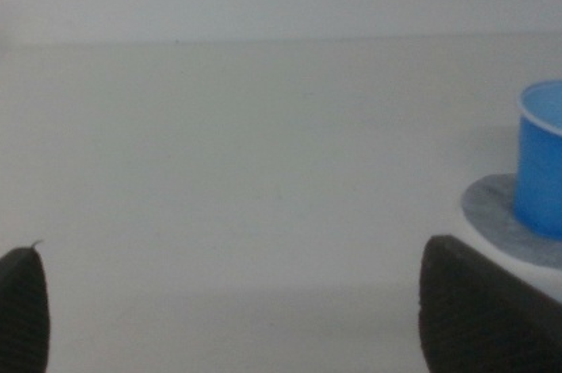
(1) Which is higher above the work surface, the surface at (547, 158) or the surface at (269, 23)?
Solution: surface at (547, 158)
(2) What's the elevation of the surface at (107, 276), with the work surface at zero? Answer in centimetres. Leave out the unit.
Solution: 0.0
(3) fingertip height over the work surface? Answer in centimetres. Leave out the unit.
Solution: 15.8
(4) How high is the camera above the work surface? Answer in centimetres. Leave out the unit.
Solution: 24.4
